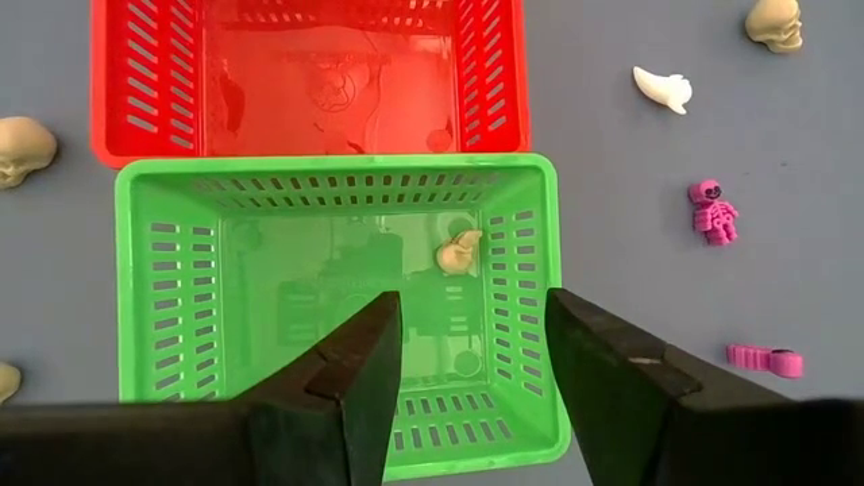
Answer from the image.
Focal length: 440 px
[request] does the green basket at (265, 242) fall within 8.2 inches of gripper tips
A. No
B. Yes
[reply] B
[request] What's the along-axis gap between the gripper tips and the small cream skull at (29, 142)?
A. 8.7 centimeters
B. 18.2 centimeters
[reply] A
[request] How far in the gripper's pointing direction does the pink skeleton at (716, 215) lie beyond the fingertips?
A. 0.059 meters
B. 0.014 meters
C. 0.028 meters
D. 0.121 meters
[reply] D
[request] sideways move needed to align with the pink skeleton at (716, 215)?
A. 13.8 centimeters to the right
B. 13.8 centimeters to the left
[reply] A
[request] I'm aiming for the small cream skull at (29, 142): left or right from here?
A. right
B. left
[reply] B
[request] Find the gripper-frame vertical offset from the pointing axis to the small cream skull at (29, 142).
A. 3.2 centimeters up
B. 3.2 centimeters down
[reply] A
